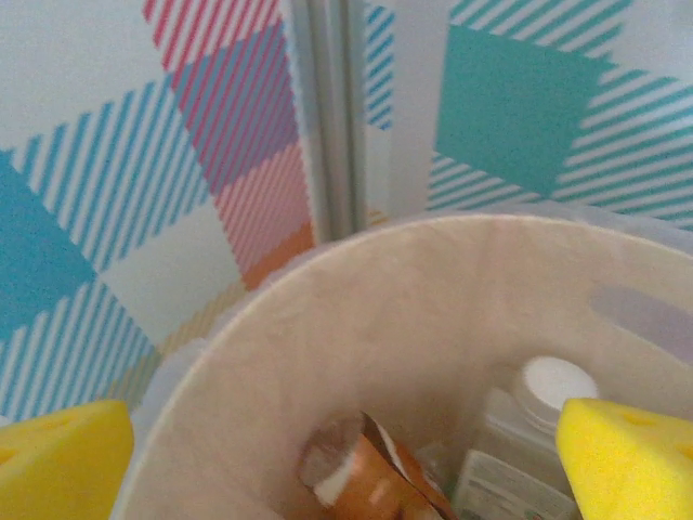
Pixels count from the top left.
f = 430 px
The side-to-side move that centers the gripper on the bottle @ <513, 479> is 4.1 inches right.
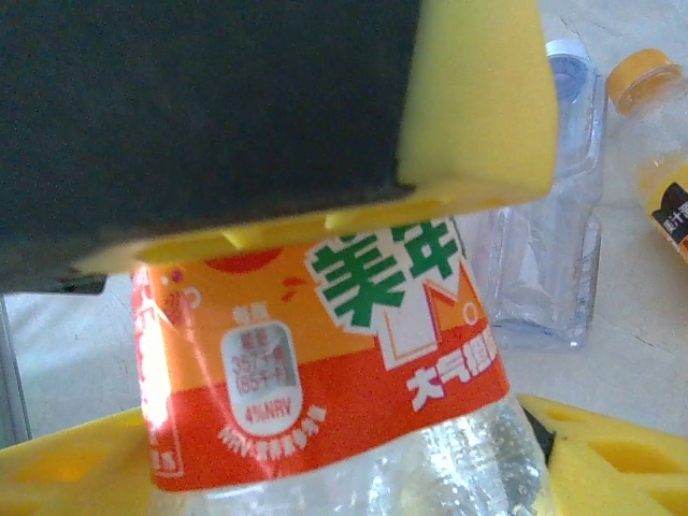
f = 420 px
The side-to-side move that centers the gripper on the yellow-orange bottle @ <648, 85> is 6.3 inches right.
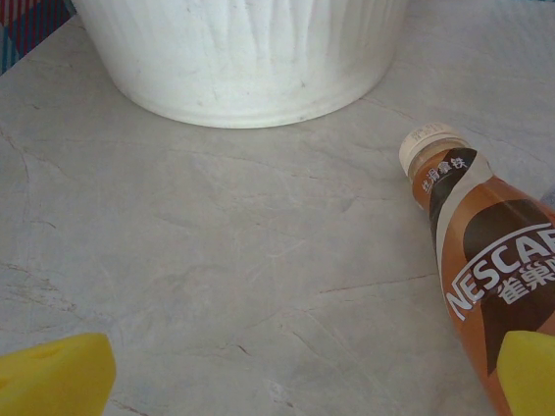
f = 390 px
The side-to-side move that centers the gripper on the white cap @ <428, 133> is 2.5 inches right.
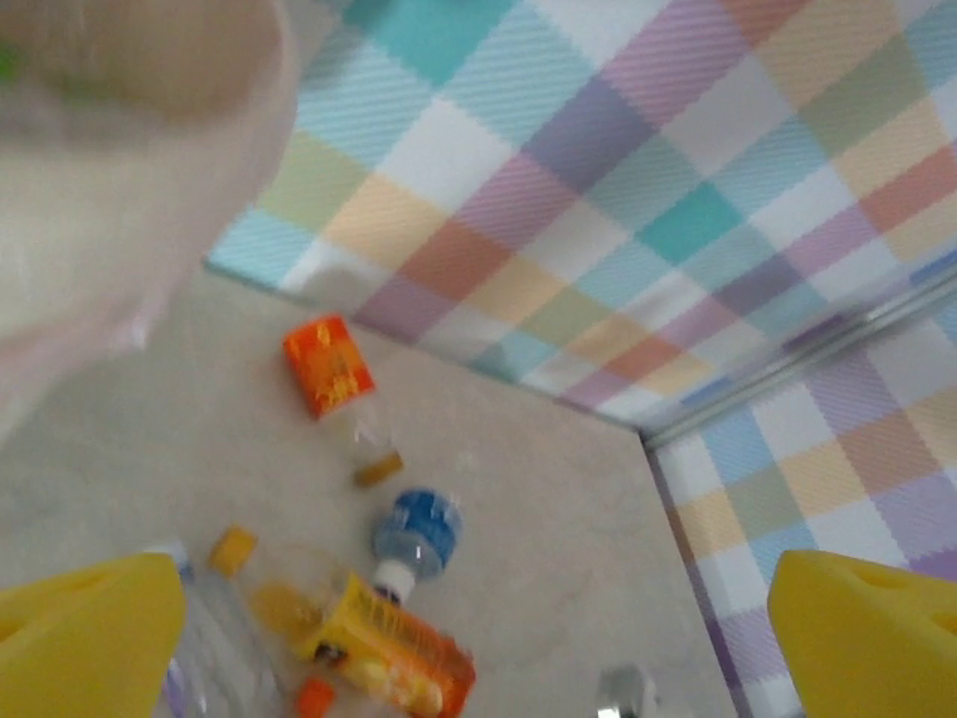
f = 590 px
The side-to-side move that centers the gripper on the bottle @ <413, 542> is 1.7 inches left.
